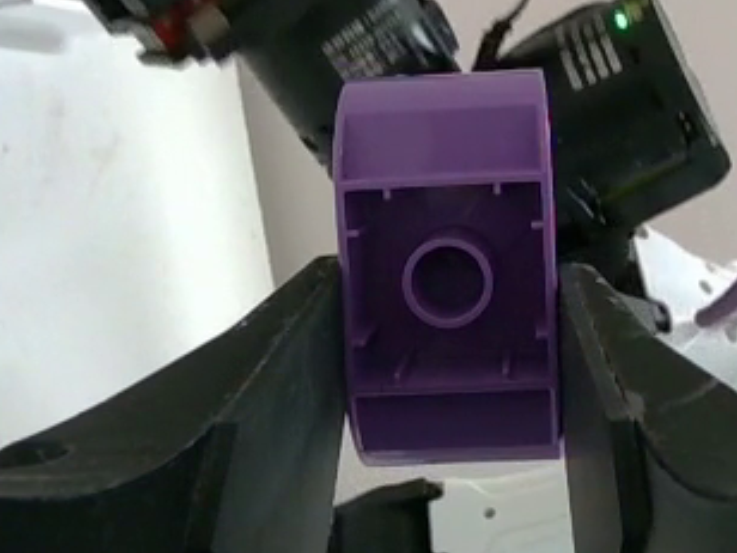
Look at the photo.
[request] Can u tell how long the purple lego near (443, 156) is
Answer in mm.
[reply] 58
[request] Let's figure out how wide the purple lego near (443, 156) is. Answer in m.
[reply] 0.031
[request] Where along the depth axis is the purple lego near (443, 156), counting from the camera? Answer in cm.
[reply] 13.9
